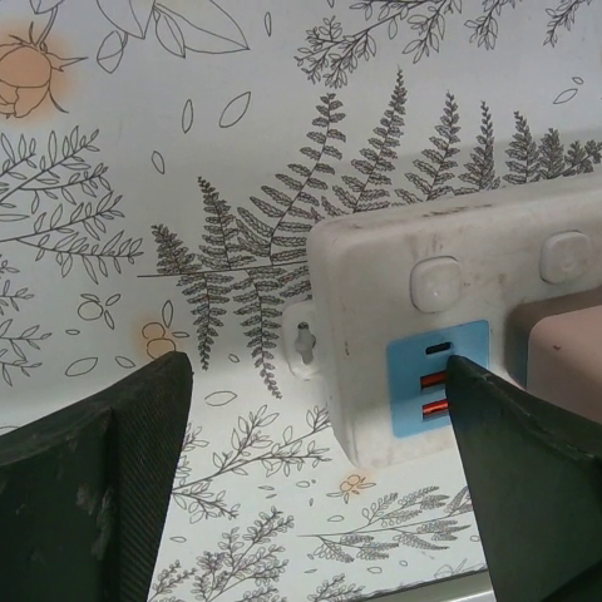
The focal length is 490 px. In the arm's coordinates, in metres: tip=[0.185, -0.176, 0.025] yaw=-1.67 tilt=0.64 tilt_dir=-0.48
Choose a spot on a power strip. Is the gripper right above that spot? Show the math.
Power strip: pixel (408, 272)
Where the gripper would land: (315, 362)
Offset right in the image ≈ 0.023 m
Offset up in the image ≈ 0.029 m
Image right, in the arm's axes = (cos(yaw), sin(yaw)) = (cos(-1.67), sin(-1.67)) = (-0.099, -0.995)
Image up, in the arm's axes = (-sin(yaw), cos(yaw)) = (0.995, -0.099)
Move = offset right × image right + offset up × image up = 0.023 × (-0.099, -0.995) + 0.029 × (0.995, -0.099) = (0.027, -0.026) m
Target = tip + move = (0.185, -0.176) + (0.027, -0.026) = (0.212, -0.202) m
Length of the move = √(0.027² + (-0.026)²) = 0.037 m
Lined up (within 0.02 m)? 0.037 ≥ 0.02, so no
